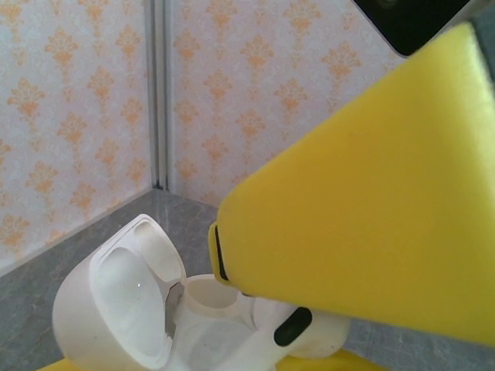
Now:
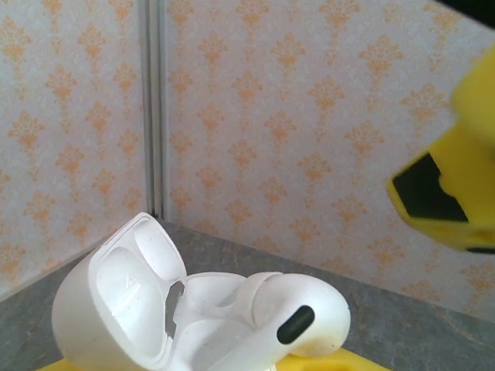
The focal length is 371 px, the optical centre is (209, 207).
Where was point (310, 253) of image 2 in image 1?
hidden
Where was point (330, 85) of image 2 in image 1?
[345, 52]
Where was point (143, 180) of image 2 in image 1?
[147, 151]
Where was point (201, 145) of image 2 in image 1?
[207, 114]
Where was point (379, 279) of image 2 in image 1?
hidden
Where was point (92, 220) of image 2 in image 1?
[96, 191]
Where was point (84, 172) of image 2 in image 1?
[86, 142]
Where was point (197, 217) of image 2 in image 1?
[203, 189]
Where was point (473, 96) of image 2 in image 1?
moved
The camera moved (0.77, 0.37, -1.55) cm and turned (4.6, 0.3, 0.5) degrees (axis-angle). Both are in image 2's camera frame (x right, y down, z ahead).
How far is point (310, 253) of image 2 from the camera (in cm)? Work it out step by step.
In image 1: hidden, so can't triangulate
Depth ≈ 70.4 cm
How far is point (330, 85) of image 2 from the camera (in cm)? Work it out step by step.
In image 1: (345, 52)
Lens distortion: small
Corrected for the turn = (345, 52) rotated by (-4.6, -0.3, -0.5) degrees = (338, 85)
Parallax in x = 338 − 330 = 8 px, too small to triangulate
Depth ≈ 58.6 cm
